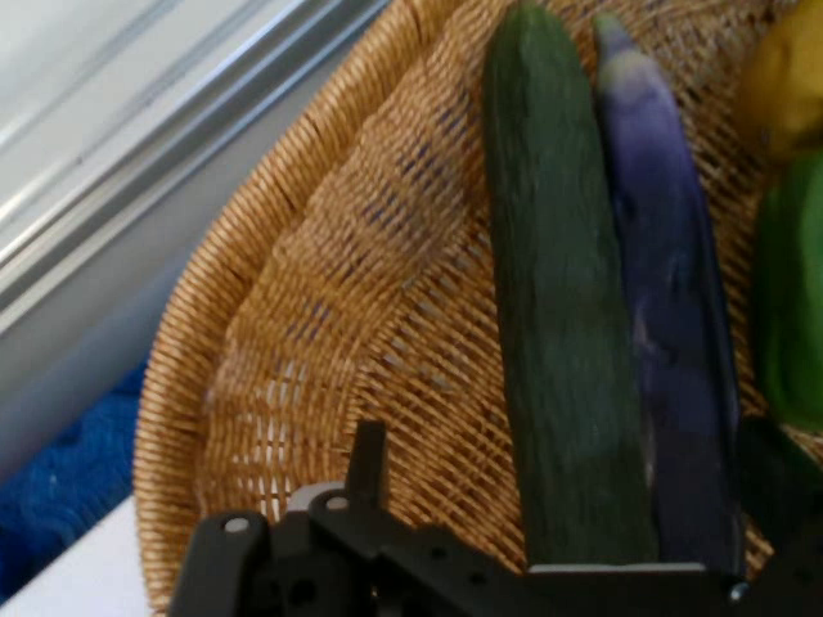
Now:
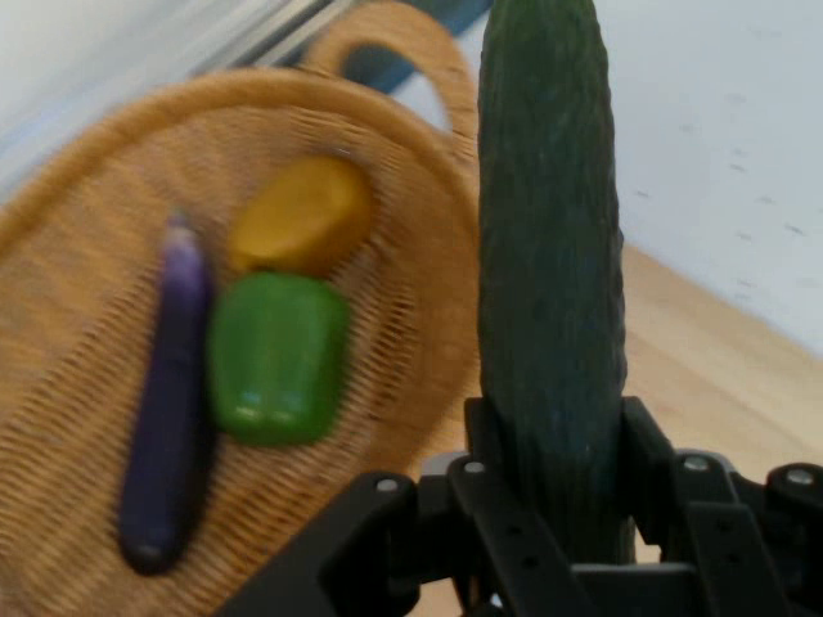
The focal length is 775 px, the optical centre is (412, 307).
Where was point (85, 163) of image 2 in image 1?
out of view
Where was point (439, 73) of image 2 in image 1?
out of view
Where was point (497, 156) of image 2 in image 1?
moved
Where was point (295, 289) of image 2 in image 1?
out of view
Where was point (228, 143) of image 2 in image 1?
out of view
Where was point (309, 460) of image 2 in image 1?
out of view
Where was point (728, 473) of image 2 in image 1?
on the gripper
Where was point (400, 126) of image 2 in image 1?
out of view
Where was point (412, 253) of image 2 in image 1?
out of view
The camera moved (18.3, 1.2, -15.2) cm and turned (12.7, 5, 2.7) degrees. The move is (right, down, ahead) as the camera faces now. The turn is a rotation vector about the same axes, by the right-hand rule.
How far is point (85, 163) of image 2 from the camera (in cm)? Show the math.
In image 1: out of view, so can't triangulate
Depth ≈ 42.2 cm
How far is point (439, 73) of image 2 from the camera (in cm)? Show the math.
In image 1: out of view, so can't triangulate
Depth ≈ 36.3 cm
